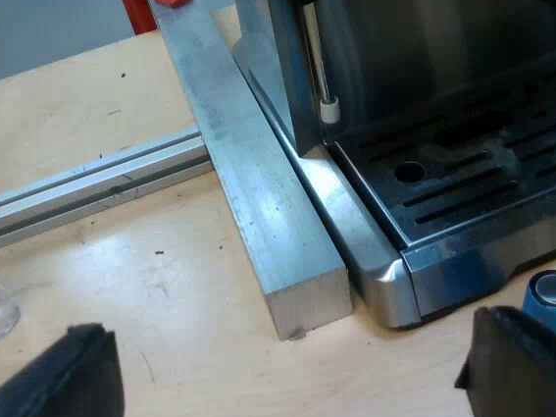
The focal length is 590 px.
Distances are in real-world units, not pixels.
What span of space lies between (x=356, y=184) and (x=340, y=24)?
0.329 ft

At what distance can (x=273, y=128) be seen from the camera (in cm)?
46.0

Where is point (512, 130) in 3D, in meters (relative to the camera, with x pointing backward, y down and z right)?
(-0.392, -0.051, 0.153)

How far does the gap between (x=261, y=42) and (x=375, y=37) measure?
83 mm

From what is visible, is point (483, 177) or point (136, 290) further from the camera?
point (136, 290)

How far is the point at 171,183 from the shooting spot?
51.1 centimetres

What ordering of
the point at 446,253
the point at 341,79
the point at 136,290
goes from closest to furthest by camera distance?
the point at 446,253 → the point at 341,79 → the point at 136,290

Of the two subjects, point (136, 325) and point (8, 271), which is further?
point (8, 271)

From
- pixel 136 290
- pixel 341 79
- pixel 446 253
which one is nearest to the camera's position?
pixel 446 253

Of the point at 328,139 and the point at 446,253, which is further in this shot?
the point at 328,139

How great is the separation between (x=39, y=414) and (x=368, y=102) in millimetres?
364

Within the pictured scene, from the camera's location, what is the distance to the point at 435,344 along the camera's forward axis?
35.8cm

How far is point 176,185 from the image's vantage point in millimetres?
512

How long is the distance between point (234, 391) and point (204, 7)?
40.7 cm

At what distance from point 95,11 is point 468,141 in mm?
547

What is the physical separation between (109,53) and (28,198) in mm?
267

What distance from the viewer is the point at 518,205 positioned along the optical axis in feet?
1.143

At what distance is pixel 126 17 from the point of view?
2.468ft

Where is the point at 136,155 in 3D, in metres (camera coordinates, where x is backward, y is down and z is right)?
(-0.509, -0.045, -0.120)

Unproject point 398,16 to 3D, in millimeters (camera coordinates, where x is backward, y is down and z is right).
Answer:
(-378, -120, 75)

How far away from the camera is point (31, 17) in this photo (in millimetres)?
769

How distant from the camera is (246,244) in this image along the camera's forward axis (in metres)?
0.375

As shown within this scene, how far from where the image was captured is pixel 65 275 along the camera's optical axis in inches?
18.15
